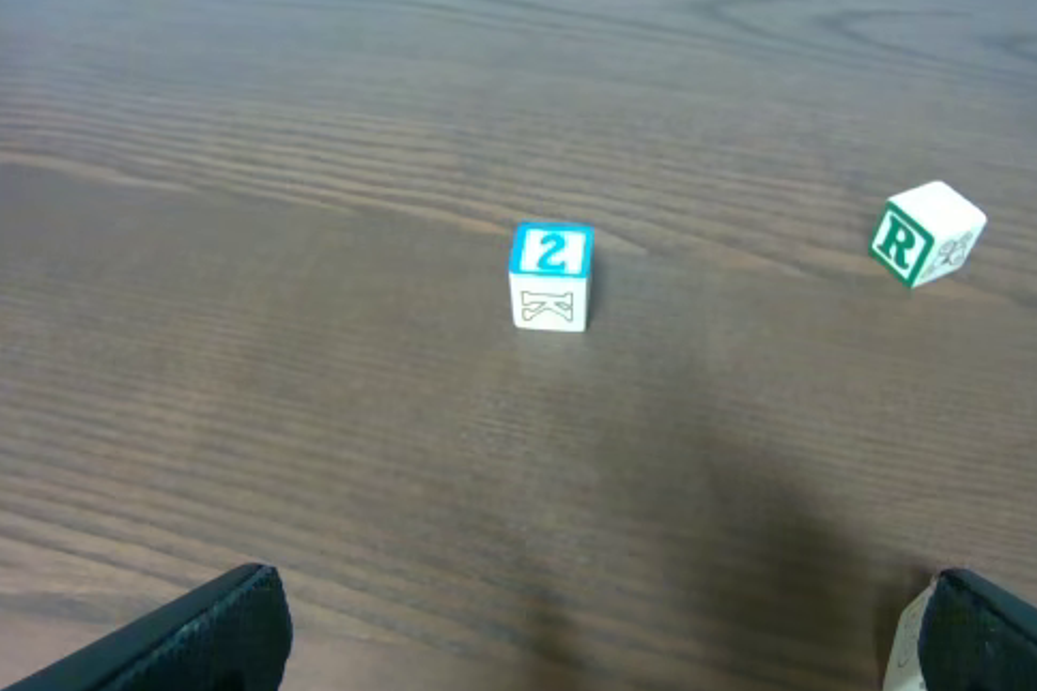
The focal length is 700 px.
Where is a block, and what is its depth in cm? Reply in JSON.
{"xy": [929, 229], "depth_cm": 28.1}
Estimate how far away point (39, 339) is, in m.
0.269
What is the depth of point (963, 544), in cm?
22.8
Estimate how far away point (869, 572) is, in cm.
22.1
